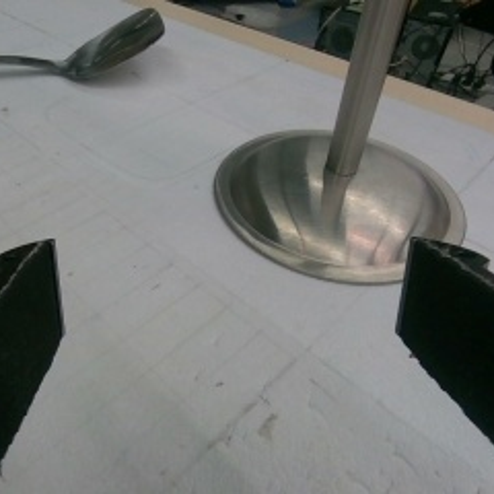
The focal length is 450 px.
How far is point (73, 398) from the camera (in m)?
0.178
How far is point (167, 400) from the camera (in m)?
0.178
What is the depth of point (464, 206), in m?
0.268
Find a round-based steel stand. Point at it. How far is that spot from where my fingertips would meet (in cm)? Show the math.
Where the fingertips would meet: pixel (218, 272), depth ≈ 11.2 cm
Round-based steel stand: pixel (332, 223), depth ≈ 24.6 cm
Forward = object depth - fingertip depth = 24.6 - 11.2 = 13.4 cm
Right of the fingertips ≈ 7.3 cm
Down from the fingertips ≈ -1.9 cm
Total distance = √(forward² + right² + down²) = √(13.4² + 7.3² + (-1.9)²) = 15.4 cm
